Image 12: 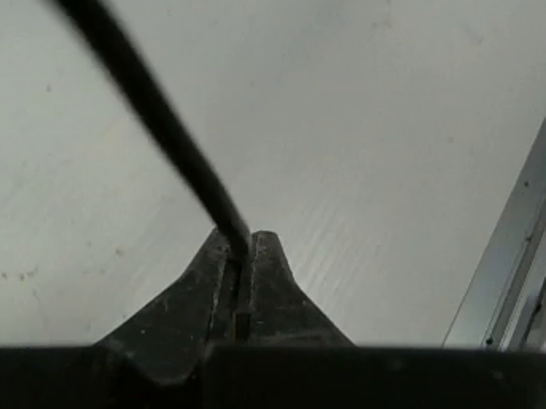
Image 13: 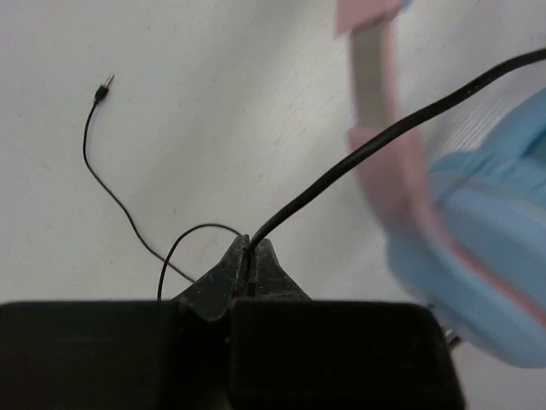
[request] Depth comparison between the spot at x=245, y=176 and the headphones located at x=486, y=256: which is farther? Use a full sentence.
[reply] Of the spot at x=245, y=176 and the headphones located at x=486, y=256, the one sitting further away is the spot at x=245, y=176.
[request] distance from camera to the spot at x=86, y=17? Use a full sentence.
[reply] The spot at x=86, y=17 is at a depth of 32.1 cm.
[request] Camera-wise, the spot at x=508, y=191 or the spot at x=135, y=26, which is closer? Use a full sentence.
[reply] Comparing the spot at x=508, y=191 with the spot at x=135, y=26, the nearer to the camera is the spot at x=508, y=191.
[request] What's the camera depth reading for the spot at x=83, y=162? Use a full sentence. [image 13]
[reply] The spot at x=83, y=162 sits 34.2 cm from the camera.
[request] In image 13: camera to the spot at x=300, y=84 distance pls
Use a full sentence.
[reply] The distance from the camera to the spot at x=300, y=84 is 29.8 cm.
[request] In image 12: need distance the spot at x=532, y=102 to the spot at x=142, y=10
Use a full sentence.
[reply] The direct distance between the spot at x=532, y=102 and the spot at x=142, y=10 works out to 20.7 cm.
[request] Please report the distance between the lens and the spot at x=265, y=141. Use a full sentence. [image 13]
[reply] The z-distance from the camera to the spot at x=265, y=141 is 30.9 cm.
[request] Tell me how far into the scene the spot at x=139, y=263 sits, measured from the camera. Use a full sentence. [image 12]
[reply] The spot at x=139, y=263 appears at a camera distance of 23.6 cm.
